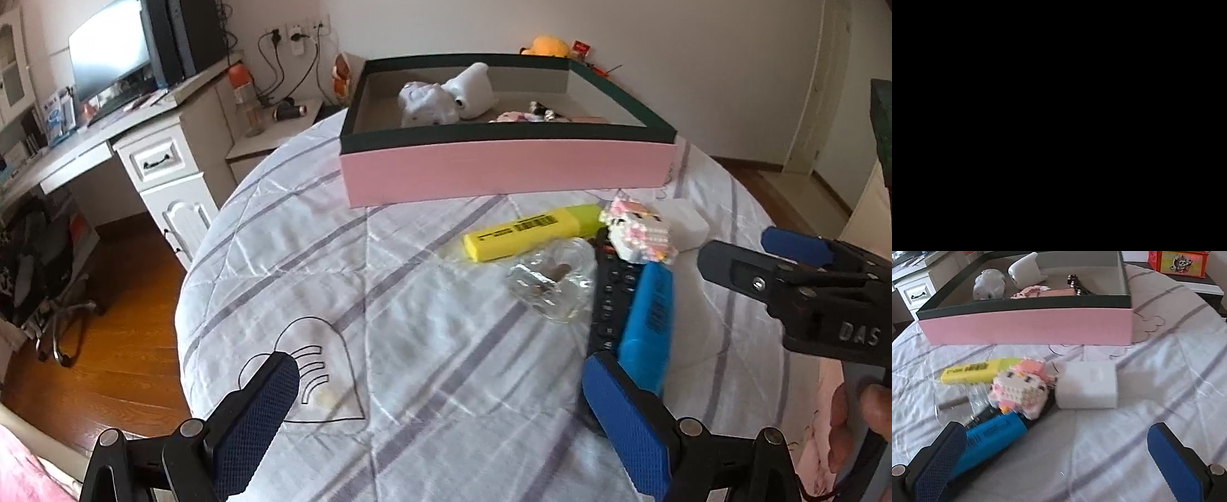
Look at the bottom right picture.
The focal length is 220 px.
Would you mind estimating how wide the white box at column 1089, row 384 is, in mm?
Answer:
50
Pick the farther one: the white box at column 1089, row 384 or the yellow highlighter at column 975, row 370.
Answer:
yellow highlighter
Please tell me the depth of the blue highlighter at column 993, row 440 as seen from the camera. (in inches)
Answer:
5.6
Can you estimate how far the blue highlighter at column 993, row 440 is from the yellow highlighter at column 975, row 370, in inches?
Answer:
3.5
